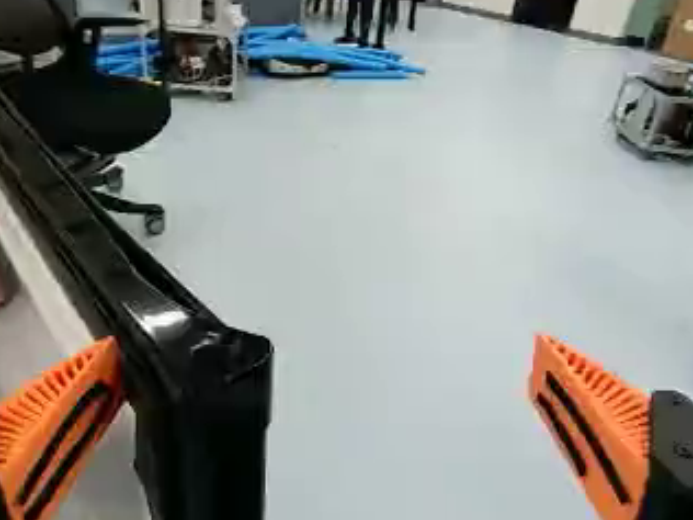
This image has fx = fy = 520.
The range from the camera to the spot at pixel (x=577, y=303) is 1.66 m.
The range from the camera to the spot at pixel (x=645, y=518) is 0.12 m.
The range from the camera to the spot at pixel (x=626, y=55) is 5.95 m.
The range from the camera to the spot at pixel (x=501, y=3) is 7.48 m.
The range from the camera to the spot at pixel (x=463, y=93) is 3.80 m.
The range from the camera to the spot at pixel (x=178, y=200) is 1.95 m.
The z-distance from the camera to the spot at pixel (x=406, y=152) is 2.64 m.
